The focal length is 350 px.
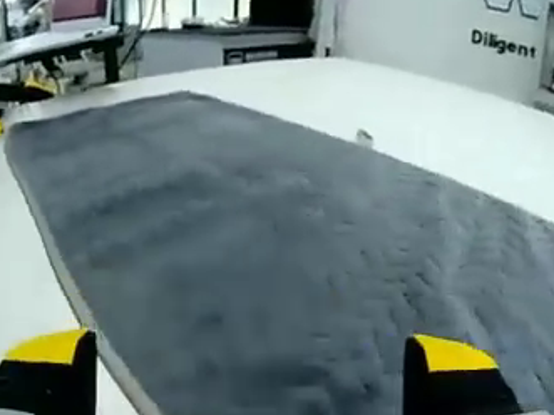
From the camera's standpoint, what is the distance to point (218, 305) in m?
0.19

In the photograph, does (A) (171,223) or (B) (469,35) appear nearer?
(A) (171,223)

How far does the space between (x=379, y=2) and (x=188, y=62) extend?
63.24 inches

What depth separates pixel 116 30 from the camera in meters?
0.55

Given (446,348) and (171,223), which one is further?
(171,223)

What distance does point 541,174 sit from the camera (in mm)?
378

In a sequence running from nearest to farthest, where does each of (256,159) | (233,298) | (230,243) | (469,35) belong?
(233,298), (230,243), (256,159), (469,35)

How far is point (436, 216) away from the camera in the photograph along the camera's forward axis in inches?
10.86

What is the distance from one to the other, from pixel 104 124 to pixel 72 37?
22.1cm

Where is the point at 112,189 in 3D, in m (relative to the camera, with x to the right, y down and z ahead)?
(-0.142, -0.014, 0.285)

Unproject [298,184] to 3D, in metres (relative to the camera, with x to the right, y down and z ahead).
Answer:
(0.019, -0.020, 0.312)

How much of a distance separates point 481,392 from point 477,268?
16.6 centimetres

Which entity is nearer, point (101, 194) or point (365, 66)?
point (101, 194)

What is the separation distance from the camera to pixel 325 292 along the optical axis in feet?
0.65

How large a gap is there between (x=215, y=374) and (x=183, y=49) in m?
2.76

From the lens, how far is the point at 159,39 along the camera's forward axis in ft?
8.69

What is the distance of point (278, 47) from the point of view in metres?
2.54

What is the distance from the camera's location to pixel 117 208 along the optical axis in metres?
0.26

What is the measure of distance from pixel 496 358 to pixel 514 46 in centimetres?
266.2

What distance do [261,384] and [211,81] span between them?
26.75 inches

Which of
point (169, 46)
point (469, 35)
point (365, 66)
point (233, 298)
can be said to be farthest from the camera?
point (169, 46)

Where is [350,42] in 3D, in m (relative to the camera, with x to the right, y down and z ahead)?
(0.638, -1.348, 2.672)

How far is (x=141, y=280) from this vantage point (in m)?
0.20
